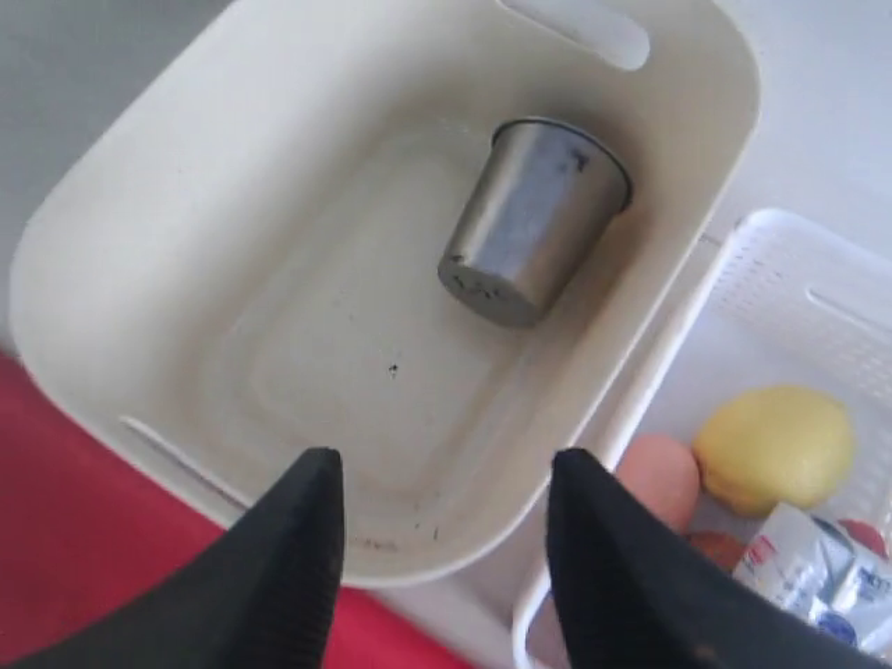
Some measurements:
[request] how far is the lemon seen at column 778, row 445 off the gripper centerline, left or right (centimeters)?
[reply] Roughly 13.7 cm to the right for the lemon seen at column 778, row 445.
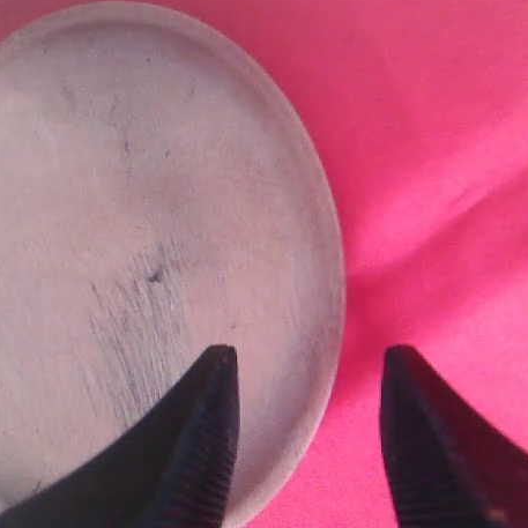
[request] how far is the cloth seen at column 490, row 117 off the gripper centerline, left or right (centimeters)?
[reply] Roughly 4.1 cm to the right for the cloth seen at column 490, row 117.
